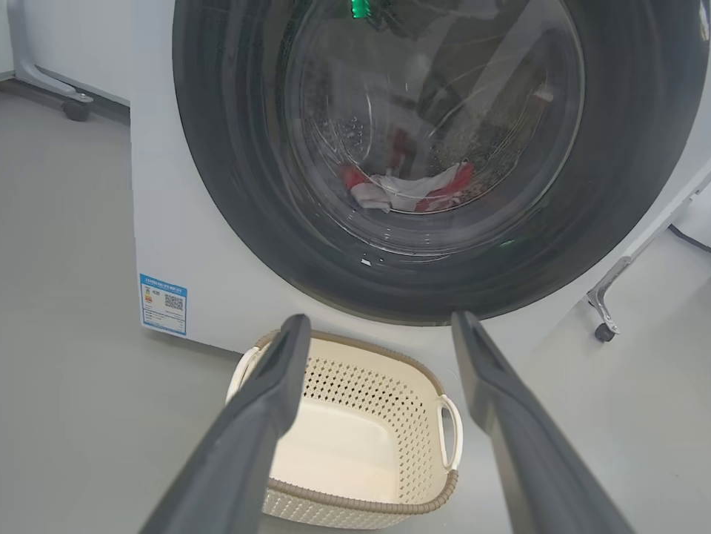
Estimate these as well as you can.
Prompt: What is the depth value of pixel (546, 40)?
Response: 31.2 cm

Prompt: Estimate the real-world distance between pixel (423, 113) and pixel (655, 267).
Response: 205.6 cm

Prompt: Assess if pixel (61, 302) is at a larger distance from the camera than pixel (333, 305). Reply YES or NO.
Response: YES

